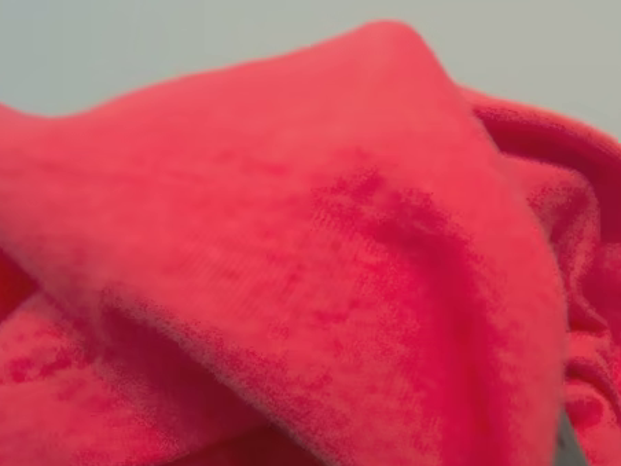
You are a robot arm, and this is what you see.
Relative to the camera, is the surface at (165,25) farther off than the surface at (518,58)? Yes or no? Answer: yes
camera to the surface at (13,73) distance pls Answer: About 76.0 cm.
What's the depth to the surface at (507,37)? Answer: I'd say 58.3 cm.
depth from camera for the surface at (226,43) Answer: It's about 66.9 cm away.
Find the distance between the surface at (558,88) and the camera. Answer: Maybe 58.7 cm.
